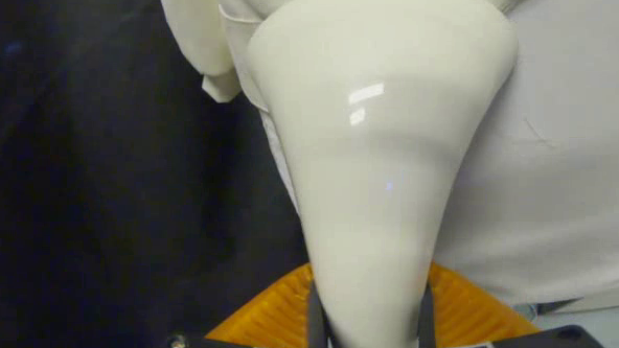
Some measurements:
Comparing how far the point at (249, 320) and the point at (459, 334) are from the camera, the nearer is the point at (459, 334).
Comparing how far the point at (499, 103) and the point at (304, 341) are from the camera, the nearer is the point at (304, 341).
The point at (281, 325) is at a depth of ten centimetres.
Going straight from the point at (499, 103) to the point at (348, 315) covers eleven centimetres.
